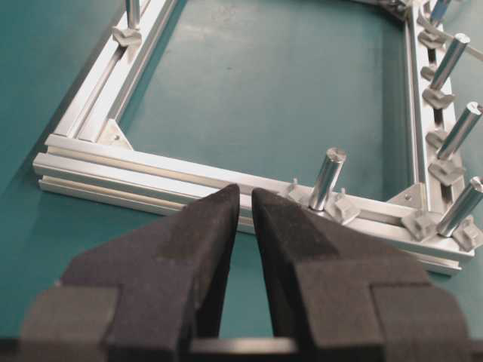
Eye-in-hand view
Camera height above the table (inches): 11.5
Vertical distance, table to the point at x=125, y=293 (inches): 9.1
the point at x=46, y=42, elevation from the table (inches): 0.0
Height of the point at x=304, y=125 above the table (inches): 0.0
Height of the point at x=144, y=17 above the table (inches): 0.9
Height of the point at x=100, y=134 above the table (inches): 0.7
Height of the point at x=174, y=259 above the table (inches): 9.0
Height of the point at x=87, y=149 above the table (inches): 1.1
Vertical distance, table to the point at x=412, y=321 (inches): 9.4
